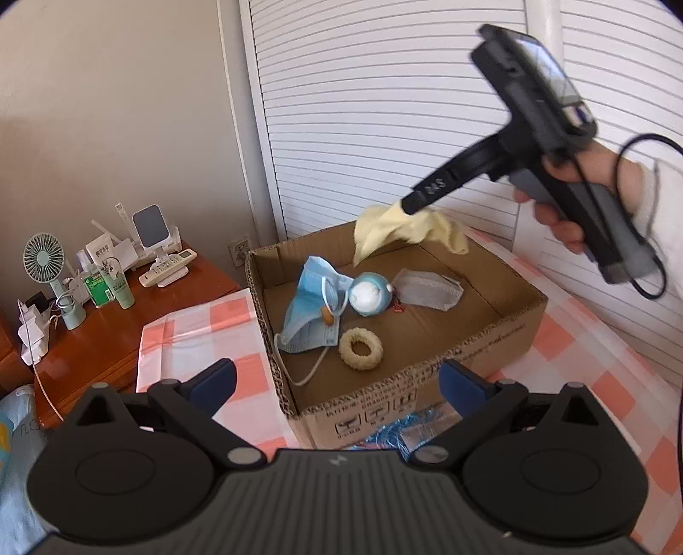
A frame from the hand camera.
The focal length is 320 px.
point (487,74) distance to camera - 13.7 centimeters
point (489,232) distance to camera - 51.9 centimeters
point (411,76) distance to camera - 46.1 centimeters
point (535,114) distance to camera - 12.7 centimeters
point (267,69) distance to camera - 68.8 centimeters
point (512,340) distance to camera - 25.3 centimeters
